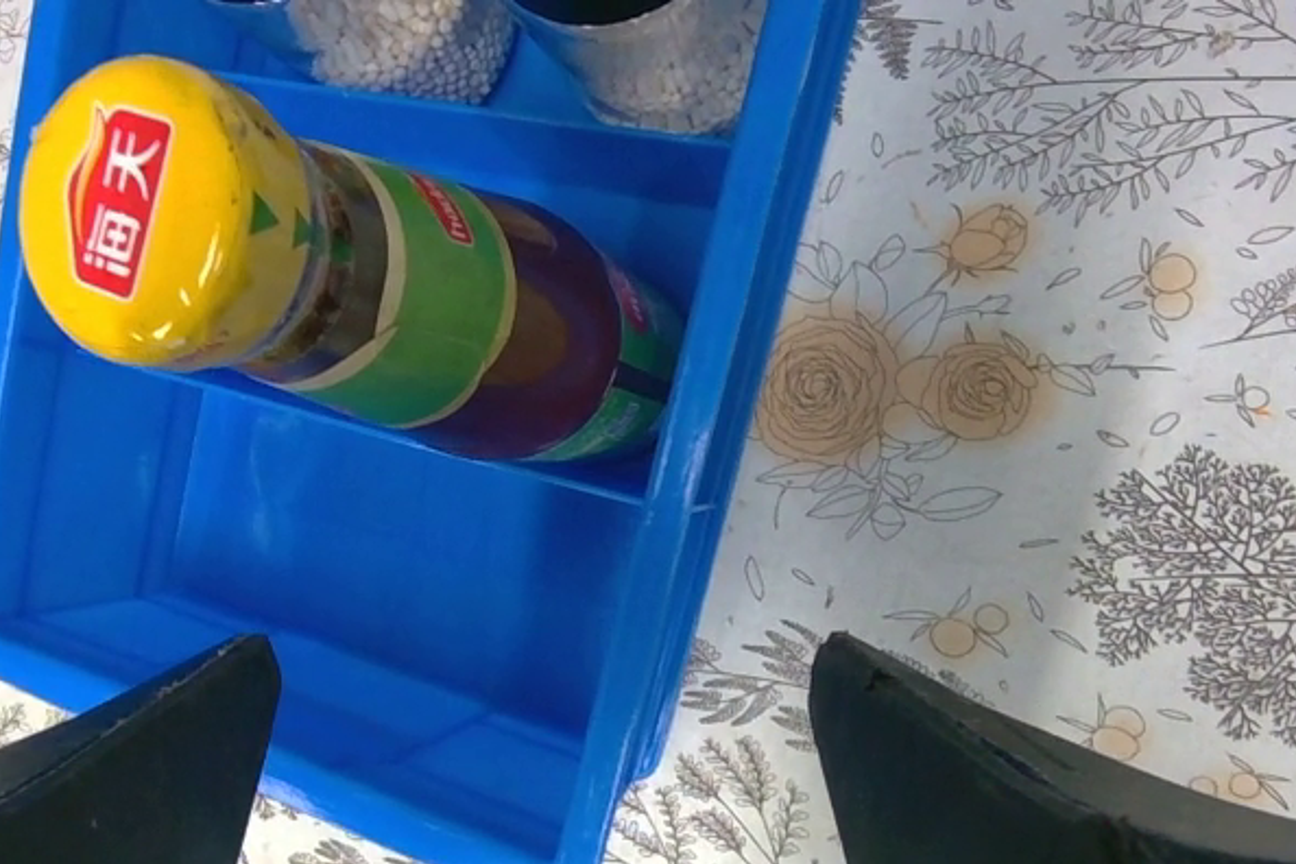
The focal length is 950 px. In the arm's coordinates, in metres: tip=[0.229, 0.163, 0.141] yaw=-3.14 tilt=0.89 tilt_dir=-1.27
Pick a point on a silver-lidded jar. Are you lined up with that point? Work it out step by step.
Silver-lidded jar: at (422, 49)
Going straight down, the gripper lands at: (627, 611)
Gap right in the picture ≈ -0.065 m
Gap up in the picture ≈ 0.143 m
Picture right, in the arm's axes = (cos(yaw), sin(yaw)) = (cos(-3.14), sin(-3.14)) = (-1.000, -0.002)
Picture up, in the arm's axes = (-sin(yaw), cos(yaw)) = (0.002, -1.000)
Move = gap right × picture right + gap up × picture up = -0.065 × (-1.000, -0.002) + 0.143 × (0.002, -1.000) = (0.065, -0.143) m
New position = tip + move = (0.229, 0.163) + (0.065, -0.143) = (0.294, 0.020) m
Length of the move = √(0.065² + (-0.143)²) = 0.157 m
Lined up (within 0.02 m)? 0.157 ≥ 0.02, so no
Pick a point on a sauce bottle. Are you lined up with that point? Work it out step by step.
Sauce bottle: at (243, 249)
Going straight down, the gripper lands at: (627, 611)
Gap right in the picture ≈ -0.011 m
Gap up in the picture ≈ 0.050 m
Picture right, in the arm's axes = (cos(yaw), sin(yaw)) = (cos(-3.14), sin(-3.14)) = (-1.000, -0.002)
Picture up, in the arm's axes = (-sin(yaw), cos(yaw)) = (0.002, -1.000)
Move = gap right × picture right + gap up × picture up = -0.011 × (-1.000, -0.002) + 0.050 × (0.002, -1.000) = (0.011, -0.050) m
New position = tip + move = (0.229, 0.163) + (0.011, -0.050) = (0.240, 0.113) m
Length of the move = √(0.011² + (-0.050)²) = 0.051 m
Lined up (within 0.02 m)? 0.051 ≥ 0.02, so no
